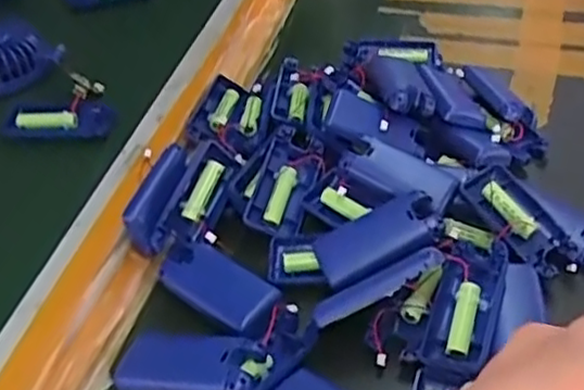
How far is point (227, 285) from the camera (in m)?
0.502
